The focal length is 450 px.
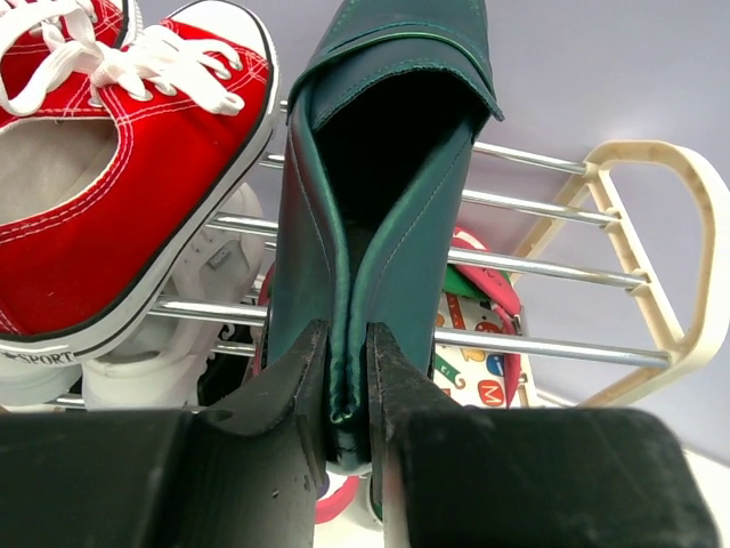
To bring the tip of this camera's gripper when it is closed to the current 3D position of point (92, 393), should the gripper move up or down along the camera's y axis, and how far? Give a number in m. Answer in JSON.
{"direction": "down", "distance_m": 0.057}

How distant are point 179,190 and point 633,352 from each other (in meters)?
0.262

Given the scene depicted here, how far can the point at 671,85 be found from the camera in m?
0.306

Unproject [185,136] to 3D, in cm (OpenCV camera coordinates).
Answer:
(-8.2, -6.5, 19.9)

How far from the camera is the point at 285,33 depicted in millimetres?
351

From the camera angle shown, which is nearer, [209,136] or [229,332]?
[209,136]

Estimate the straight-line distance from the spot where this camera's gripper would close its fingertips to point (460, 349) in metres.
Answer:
0.248

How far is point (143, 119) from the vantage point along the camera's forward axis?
0.183 metres

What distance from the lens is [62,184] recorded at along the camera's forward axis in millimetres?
205

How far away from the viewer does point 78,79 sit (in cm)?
17.9

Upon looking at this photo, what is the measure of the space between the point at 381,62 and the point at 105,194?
0.358ft

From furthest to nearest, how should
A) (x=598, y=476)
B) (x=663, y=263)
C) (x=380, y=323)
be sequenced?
1. (x=663, y=263)
2. (x=380, y=323)
3. (x=598, y=476)

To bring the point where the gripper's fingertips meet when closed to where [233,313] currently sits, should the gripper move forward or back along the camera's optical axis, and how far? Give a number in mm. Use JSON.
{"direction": "forward", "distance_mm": 69}

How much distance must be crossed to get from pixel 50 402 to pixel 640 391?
406mm

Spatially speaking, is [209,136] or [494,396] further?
[494,396]

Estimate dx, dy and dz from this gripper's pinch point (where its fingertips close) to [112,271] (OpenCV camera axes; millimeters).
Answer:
(-91, -20, 18)

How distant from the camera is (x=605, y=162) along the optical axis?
34.5cm

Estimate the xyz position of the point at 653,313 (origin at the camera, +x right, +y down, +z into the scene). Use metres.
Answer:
(0.180, 0.021, 0.280)

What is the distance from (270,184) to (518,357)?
28.1 centimetres

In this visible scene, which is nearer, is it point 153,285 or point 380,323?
point 380,323

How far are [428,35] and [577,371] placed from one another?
1.741 ft

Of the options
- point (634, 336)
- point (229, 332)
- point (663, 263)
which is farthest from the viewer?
point (634, 336)

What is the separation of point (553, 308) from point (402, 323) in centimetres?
41.7

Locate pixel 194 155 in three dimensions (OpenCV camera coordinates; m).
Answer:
(-0.080, -0.057, 0.203)

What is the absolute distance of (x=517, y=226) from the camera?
429 millimetres

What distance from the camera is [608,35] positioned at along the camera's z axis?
29.5 cm

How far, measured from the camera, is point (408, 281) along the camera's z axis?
0.137m
